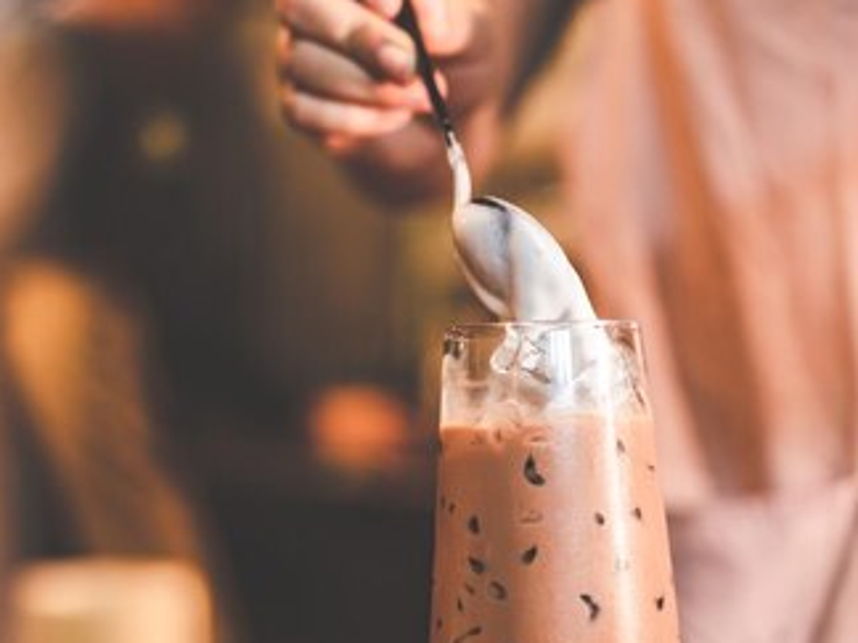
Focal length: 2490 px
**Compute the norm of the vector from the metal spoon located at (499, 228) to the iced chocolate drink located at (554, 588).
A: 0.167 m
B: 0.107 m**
B

